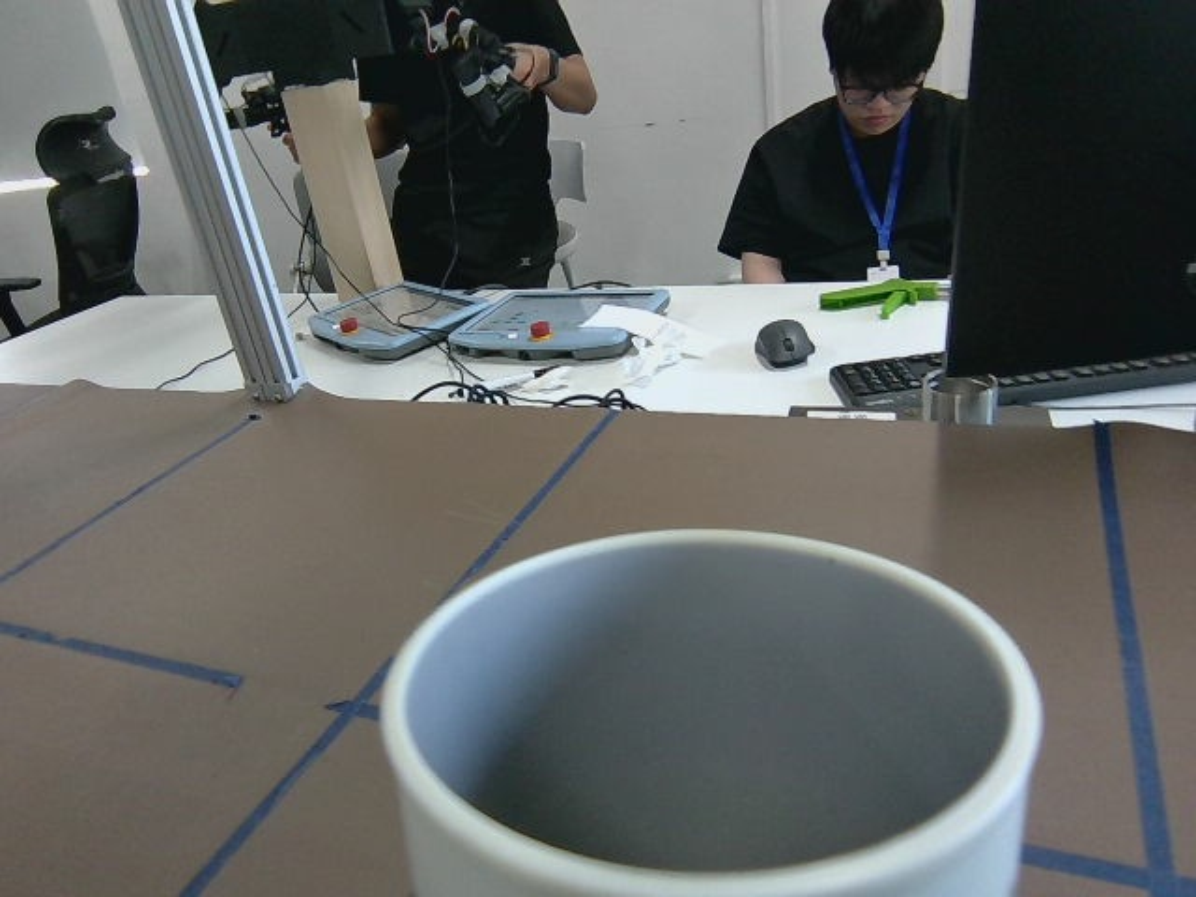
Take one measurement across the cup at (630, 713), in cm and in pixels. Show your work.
Actual span ≈ 8.3 cm
Edges: (382, 713), (1039, 713)
Apparent span = 1039 - 382 = 657 px
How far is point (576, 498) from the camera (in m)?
0.678
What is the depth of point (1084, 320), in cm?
67.1
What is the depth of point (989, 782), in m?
0.097
